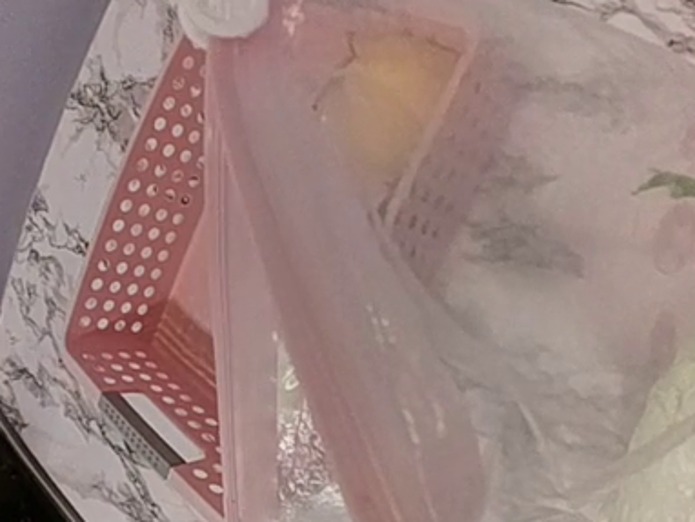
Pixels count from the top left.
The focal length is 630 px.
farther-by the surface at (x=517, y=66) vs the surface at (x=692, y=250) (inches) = 2.2
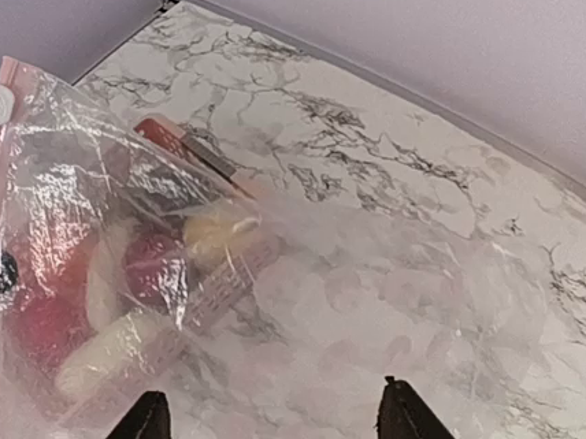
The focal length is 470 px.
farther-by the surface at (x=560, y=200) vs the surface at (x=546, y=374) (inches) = 3.1
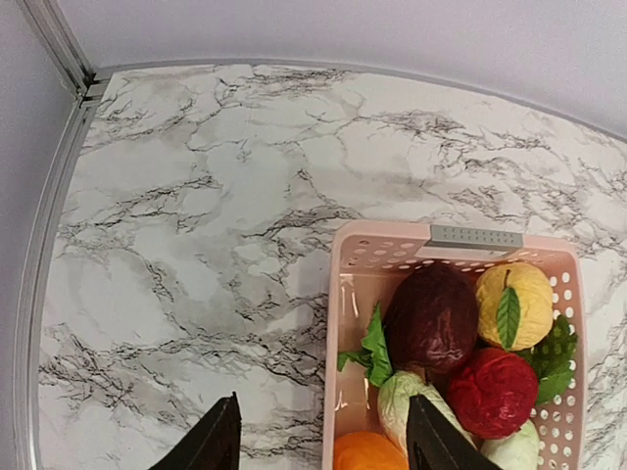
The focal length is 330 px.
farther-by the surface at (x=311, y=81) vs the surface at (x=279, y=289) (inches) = 2.8
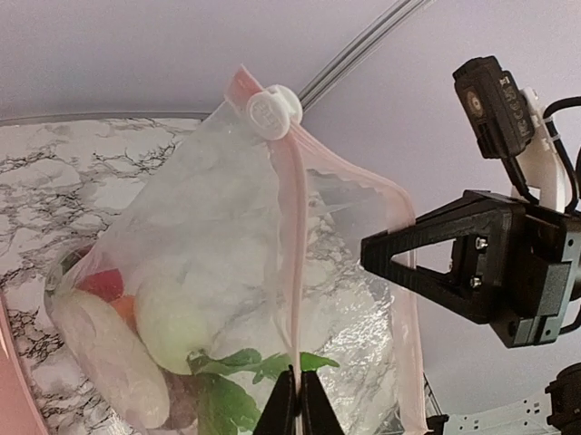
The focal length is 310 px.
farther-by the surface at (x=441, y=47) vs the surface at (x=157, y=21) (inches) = 6.1
